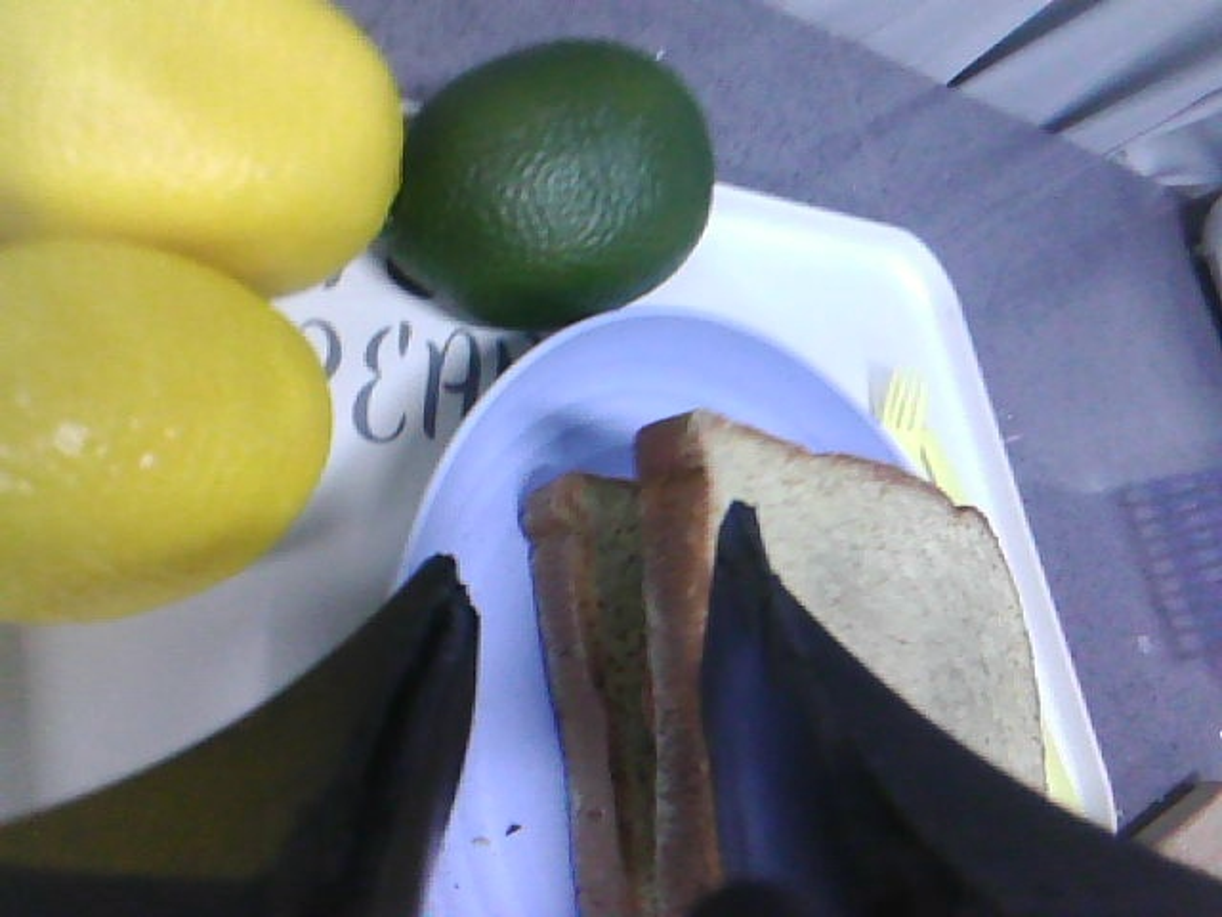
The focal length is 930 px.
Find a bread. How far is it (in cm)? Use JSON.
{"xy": [583, 526], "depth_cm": 22.2}
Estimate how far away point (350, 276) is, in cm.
23.0
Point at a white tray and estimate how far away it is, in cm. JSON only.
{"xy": [104, 698], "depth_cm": 17.1}
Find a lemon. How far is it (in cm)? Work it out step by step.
Location: (167, 402)
Endpoints: (165, 253), (165, 600)
Size in the image = 600 - 253 = 347 px
Real size: about 5.4 cm
Depth = focal length * real size / size in the image = 930 * 5.4 / 347 = 14.5 cm
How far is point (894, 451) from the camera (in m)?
0.305
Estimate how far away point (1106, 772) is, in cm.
40.5
